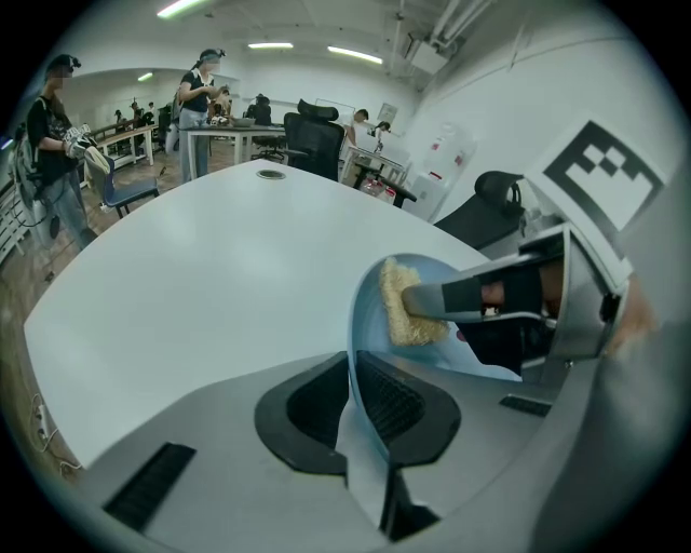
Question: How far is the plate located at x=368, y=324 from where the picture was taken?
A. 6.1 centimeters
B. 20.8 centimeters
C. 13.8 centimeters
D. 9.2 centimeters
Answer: C

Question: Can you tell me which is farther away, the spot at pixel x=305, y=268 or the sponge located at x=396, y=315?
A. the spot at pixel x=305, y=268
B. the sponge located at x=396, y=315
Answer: A

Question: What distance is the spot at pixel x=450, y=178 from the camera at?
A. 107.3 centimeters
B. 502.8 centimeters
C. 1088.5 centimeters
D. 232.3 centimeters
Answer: A

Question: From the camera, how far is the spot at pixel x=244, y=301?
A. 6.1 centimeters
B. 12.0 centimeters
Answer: B

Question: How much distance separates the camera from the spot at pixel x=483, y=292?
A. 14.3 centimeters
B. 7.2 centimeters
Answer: B

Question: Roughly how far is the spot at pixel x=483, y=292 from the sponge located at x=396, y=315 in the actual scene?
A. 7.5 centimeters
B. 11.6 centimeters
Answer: A

